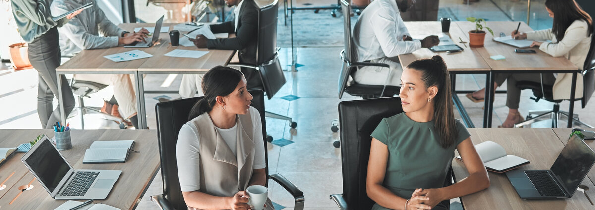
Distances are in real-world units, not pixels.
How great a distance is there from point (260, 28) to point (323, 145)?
1003 millimetres

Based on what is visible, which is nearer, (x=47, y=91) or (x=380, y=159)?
(x=380, y=159)

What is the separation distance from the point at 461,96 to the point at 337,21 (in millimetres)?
2783

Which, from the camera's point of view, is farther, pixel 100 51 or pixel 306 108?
pixel 306 108

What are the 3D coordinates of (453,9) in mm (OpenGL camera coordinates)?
(1989, 1214, -7203)

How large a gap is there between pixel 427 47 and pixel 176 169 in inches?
100

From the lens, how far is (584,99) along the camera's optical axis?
13.1 ft

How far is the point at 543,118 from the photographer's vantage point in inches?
184

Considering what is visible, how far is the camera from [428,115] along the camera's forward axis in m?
2.30

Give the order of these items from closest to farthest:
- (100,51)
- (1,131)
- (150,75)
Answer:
(1,131) < (100,51) < (150,75)

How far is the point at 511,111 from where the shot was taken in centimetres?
458

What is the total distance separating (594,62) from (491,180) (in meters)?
2.10

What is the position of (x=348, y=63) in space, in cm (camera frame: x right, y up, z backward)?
(37, 30, -406)

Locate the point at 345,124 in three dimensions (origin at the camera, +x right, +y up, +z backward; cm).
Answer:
(20, -8, -233)

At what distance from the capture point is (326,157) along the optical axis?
13.4 feet

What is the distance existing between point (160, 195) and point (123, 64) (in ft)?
6.01

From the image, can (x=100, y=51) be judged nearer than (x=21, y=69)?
Yes

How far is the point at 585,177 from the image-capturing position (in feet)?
7.38

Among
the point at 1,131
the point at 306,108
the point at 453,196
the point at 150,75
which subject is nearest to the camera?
the point at 453,196

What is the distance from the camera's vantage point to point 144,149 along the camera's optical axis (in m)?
2.60

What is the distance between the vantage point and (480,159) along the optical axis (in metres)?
2.26

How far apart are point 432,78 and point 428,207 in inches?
20.0

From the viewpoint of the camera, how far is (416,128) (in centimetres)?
228
